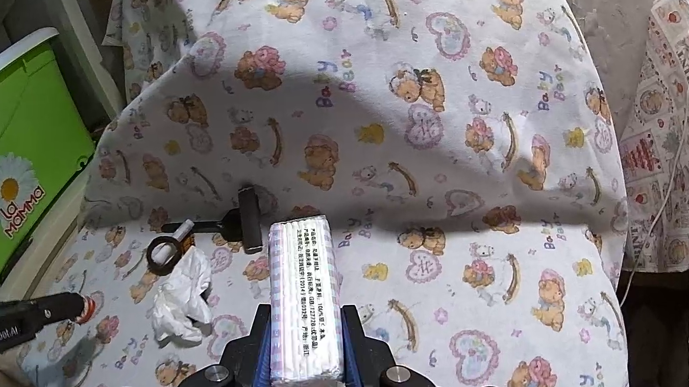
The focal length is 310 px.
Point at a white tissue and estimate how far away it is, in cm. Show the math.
Position in the image: (305, 314)
Endpoints: (271, 313), (339, 311)
Size in pixels = √((339 - 271)² + (313 - 311)²) = 68 px
Real size ≈ 2.4 cm
Distance = focal length × real size / size in pixels = 310 × 2.4 / 68 = 10.9 cm
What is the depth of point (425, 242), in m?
0.226
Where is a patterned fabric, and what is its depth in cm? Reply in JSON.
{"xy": [382, 58], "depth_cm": 16.7}
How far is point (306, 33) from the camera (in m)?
0.167
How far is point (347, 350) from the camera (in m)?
0.096
